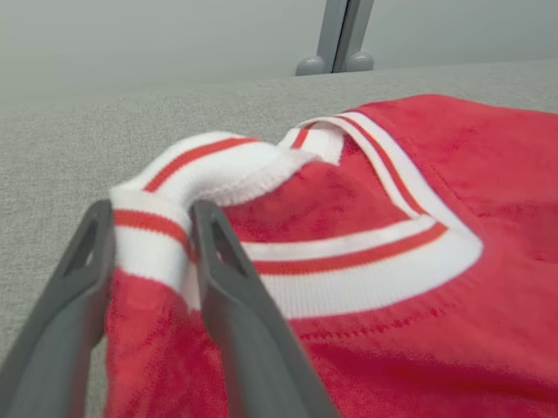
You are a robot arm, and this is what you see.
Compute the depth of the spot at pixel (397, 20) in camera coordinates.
62.4 centimetres
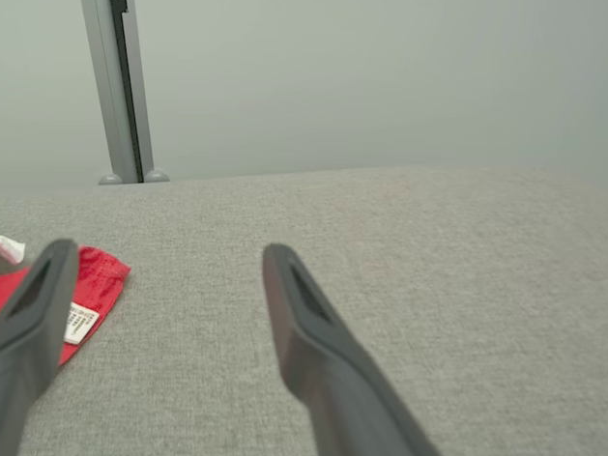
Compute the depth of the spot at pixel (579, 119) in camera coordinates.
74.1 centimetres
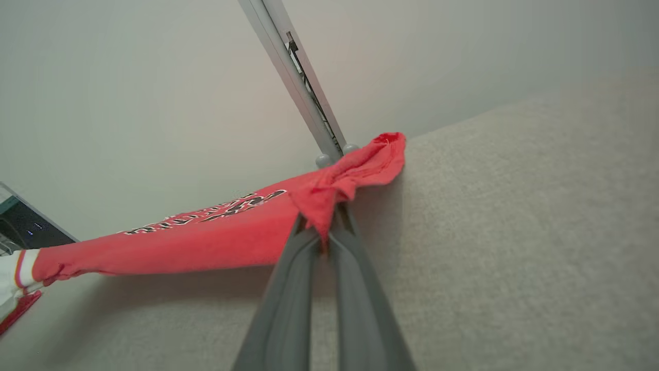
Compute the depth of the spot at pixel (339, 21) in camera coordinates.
43.6 centimetres
